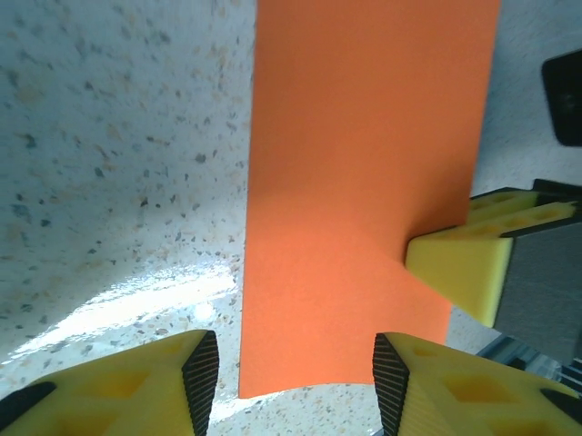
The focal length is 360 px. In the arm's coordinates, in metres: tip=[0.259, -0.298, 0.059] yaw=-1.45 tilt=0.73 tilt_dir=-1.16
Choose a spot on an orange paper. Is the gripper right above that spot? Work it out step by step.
Orange paper: at (370, 86)
Going straight down, the gripper lands at: (208, 281)
Offset right in the picture ~ 0.068 m
Offset up in the picture ~ 0.069 m
Picture right, in the arm's axes = (cos(yaw), sin(yaw)) = (cos(-1.45), sin(-1.45)) = (0.121, -0.993)
Picture up, in the arm's axes = (-sin(yaw), cos(yaw)) = (0.993, 0.121)
Move = offset right * picture right + offset up * picture up = 0.068 * (0.121, -0.993) + 0.069 * (0.993, 0.121) = (0.077, -0.059) m
New position = tip + move = (0.259, -0.298) + (0.077, -0.059) = (0.336, -0.357) m
Length of the move = sqrt(0.077**2 + (-0.059)**2) = 0.097 m
Lined up (within 0.02 m)? 0.097 >= 0.02, so no
